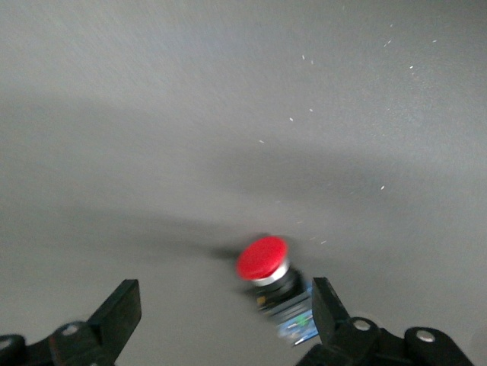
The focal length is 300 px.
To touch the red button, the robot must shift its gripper 2.0 cm right, 0.6 cm up and 4.3 cm forward.
